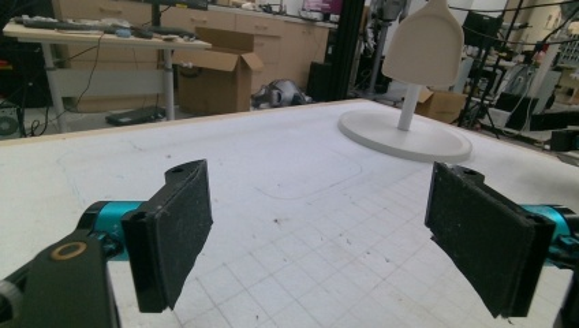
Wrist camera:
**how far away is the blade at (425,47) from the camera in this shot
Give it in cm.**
41.9 cm

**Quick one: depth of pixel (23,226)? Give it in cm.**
20.3 cm

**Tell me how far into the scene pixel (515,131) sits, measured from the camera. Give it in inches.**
126.2 in

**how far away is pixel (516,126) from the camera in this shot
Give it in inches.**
129.5 in

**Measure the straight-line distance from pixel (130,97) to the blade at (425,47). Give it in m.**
2.106 m

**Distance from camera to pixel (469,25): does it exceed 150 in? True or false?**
False

